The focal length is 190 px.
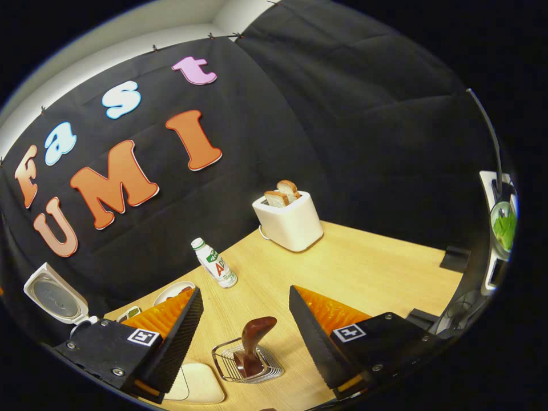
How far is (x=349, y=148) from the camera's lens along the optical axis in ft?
2.504

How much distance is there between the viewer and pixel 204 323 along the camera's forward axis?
1.148 feet

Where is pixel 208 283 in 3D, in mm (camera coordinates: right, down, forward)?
(-205, 295, 525)

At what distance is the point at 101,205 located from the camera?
0.504m

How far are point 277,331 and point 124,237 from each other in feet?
2.348

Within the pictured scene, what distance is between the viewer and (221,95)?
0.709 metres

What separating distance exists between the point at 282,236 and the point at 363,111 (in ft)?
2.128

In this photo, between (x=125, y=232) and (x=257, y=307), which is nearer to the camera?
(x=257, y=307)

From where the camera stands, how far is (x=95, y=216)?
0.487m

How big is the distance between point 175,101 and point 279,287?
90.5 cm

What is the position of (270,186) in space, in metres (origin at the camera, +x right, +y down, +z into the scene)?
(-0.016, -0.104, 0.879)

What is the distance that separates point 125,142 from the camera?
0.530m

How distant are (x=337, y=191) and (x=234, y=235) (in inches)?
23.56

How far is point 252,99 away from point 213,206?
25.17 inches

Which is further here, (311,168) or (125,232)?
(311,168)

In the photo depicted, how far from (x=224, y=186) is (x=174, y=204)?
0.230 meters

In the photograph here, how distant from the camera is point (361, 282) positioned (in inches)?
12.26

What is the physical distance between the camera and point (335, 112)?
27.62 inches

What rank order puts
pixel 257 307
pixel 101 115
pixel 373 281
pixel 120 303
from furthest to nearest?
pixel 120 303 > pixel 101 115 > pixel 257 307 > pixel 373 281

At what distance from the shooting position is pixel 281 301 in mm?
356

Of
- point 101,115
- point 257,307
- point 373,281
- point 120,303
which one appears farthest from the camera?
point 120,303

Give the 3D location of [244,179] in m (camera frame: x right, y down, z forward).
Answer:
(-0.133, -0.133, 0.813)

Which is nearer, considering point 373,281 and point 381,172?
point 373,281
